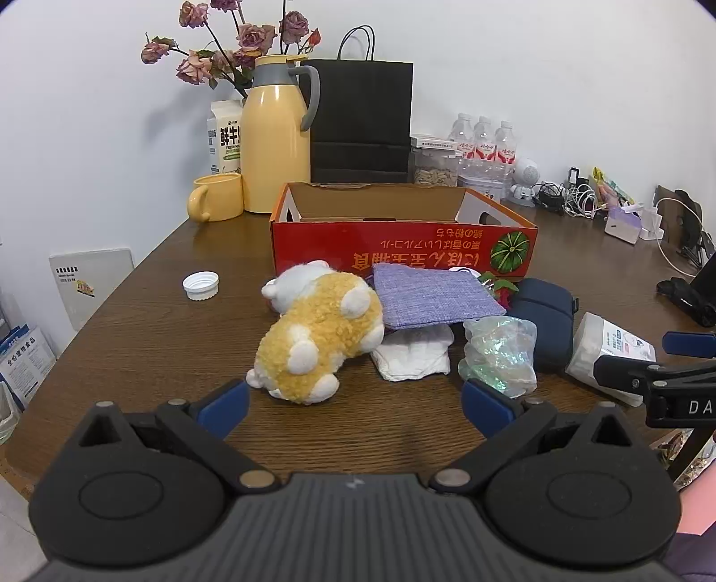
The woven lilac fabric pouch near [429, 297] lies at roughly 10.6 inches from the camera.
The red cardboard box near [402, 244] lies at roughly 14.2 inches from the camera.
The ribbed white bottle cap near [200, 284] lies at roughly 12.9 inches from the camera.
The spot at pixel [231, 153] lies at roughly 24.0 inches from the camera.
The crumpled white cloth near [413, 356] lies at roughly 10.1 inches from the camera.
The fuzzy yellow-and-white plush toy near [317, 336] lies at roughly 8.3 inches from the camera.
